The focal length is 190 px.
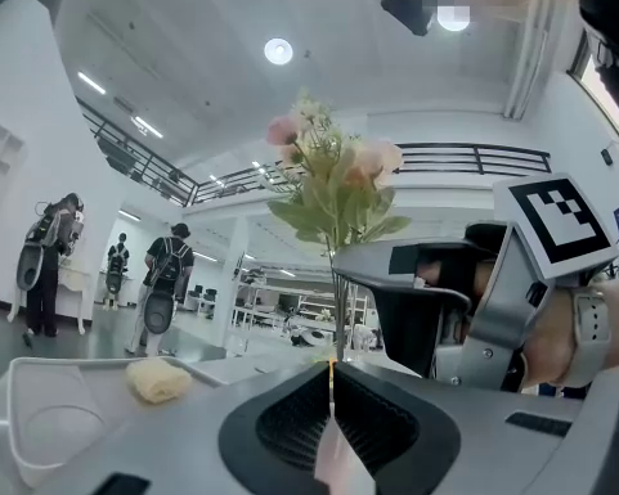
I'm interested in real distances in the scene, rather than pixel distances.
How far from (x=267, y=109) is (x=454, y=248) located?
5.01 metres

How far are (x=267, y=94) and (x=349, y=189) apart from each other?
4858mm

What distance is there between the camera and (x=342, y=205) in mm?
158

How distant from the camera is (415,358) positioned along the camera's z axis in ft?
0.44

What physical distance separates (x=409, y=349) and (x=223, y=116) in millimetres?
5652

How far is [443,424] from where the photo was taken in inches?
1.40

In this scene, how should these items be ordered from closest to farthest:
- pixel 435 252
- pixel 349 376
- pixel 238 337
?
pixel 349 376
pixel 435 252
pixel 238 337

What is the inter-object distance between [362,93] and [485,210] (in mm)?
2999

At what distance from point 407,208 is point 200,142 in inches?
213.66

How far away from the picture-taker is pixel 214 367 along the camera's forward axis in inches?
15.06

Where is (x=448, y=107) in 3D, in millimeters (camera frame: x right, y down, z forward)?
(2473, -2715, 2716)

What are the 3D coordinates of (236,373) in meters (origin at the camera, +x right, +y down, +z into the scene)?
(-0.172, 0.279, 0.375)

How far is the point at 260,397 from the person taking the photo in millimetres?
59

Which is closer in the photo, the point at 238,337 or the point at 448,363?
the point at 448,363

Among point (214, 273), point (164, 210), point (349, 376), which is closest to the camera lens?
point (349, 376)

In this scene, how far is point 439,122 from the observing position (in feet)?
9.21

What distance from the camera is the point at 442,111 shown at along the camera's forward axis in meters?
2.83

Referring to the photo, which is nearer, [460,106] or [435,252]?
[435,252]

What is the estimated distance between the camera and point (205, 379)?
0.908 ft

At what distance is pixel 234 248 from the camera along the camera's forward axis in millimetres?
3168

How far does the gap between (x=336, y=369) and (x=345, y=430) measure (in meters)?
0.04

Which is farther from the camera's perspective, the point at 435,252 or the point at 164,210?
the point at 164,210

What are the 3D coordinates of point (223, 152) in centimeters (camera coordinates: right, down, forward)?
(-231.7, -256.1, 486.8)
